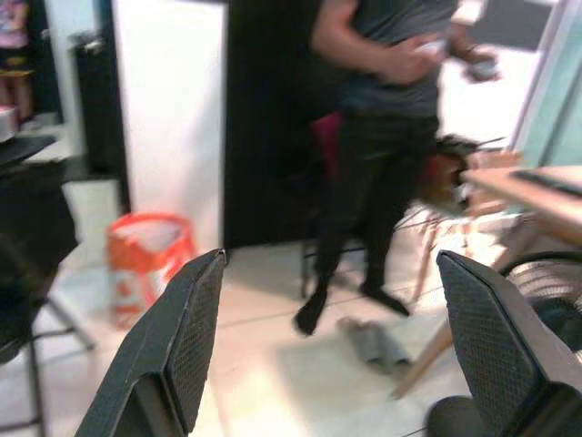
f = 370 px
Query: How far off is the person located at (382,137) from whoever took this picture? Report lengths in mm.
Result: 1016mm.
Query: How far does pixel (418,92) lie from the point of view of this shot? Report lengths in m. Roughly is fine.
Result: 0.99m.
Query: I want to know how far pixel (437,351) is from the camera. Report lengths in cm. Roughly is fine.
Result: 92cm.
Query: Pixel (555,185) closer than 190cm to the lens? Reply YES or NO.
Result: YES.
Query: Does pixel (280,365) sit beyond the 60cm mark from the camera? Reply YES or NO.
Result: YES.
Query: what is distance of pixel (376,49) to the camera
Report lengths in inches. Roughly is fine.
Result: 35in.
